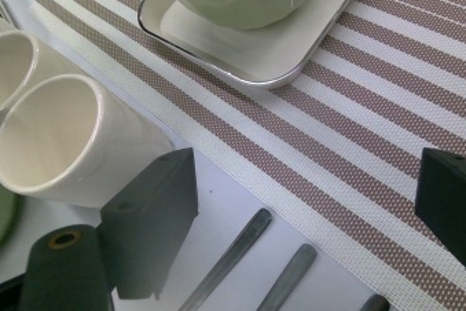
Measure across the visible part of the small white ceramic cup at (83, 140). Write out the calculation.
Actual size ≈ 5.6 cm
Edges: (42, 197), (115, 97)
Size in pixels = √((115 - 42)² + (197 - 97)²) = 124 px
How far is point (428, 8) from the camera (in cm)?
19.6
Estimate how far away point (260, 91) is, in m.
0.202
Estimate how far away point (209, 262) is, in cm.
17.0
